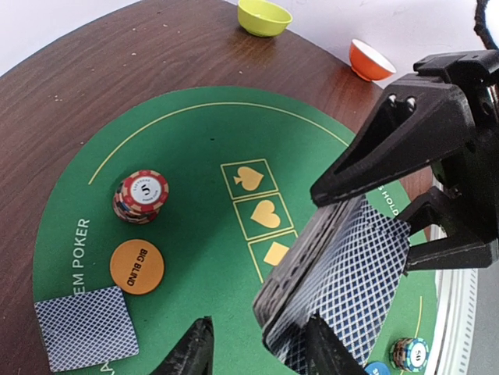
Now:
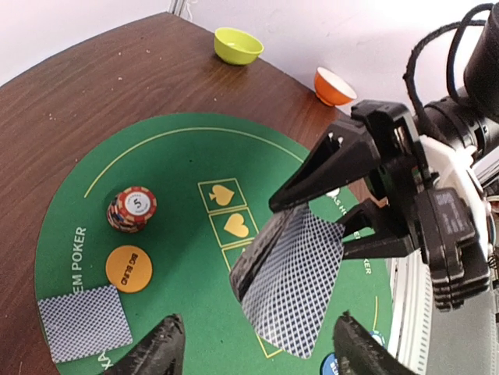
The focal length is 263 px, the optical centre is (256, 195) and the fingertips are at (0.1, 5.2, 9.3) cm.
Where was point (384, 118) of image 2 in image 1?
[472, 71]
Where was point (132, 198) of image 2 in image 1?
[140, 183]
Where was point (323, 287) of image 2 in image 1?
[382, 305]
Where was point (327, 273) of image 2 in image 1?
[388, 286]
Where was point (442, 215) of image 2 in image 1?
out of view
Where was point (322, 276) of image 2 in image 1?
[381, 290]
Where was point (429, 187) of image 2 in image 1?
out of view
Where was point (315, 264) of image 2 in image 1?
[373, 272]
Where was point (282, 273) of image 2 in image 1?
[331, 285]
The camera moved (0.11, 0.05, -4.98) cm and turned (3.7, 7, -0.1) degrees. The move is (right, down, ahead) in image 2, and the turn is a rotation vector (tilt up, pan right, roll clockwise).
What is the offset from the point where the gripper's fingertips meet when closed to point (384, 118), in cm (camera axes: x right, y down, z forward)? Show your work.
Same point in image 1: (472, 71)
Lens distortion: too large to triangulate
Estimated depth ≈ 13.5 cm
Right of the camera ≈ 7.4 cm
Down from the camera ≈ -4.4 cm
Offset = (right, down, depth) - fingertips = (7.4, -4.4, 13.5) - (0.1, 5.2, 9.3) = (7.3, -9.6, 4.2) cm
Between the fingers? no
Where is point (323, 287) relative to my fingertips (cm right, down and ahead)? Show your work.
Same point in image 1: (382, 305)
Lens distortion: too large to triangulate
Estimated depth ≈ 14.9 cm
Right of the camera ≈ 4.1 cm
Down from the camera ≈ 5.5 cm
Offset = (right, down, depth) - fingertips = (4.1, 5.5, 14.9) - (0.1, 5.2, 9.3) = (4.0, 0.3, 5.6) cm
Between the fingers? no
